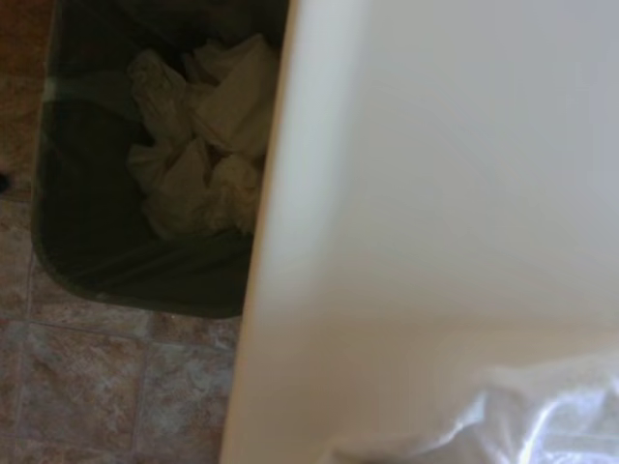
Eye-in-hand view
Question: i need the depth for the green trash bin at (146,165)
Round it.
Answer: Approximately 0.78 m.

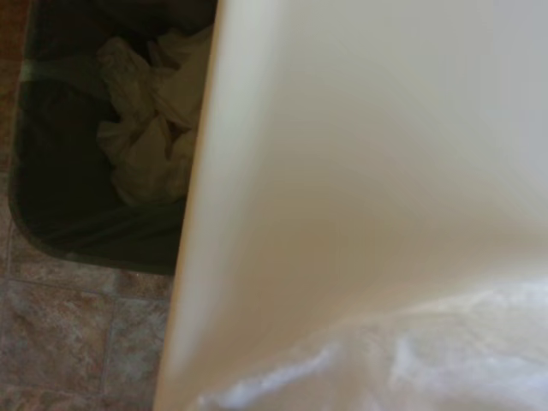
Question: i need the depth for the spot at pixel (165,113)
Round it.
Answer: Approximately 0.79 m.

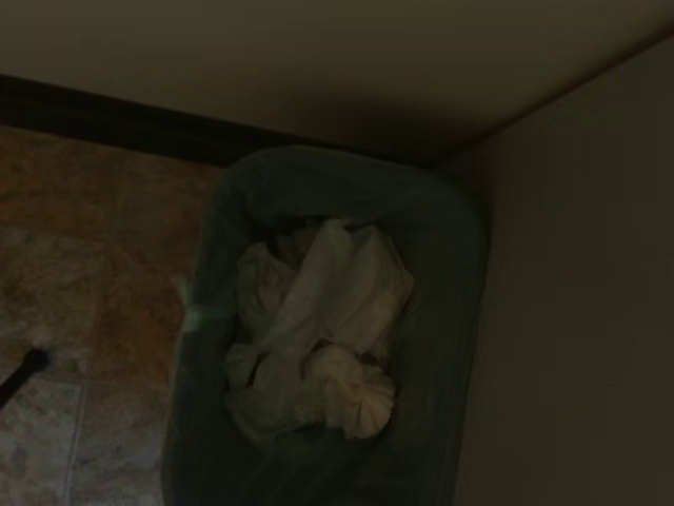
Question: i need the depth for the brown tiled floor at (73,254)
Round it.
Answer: Approximately 0.93 m.

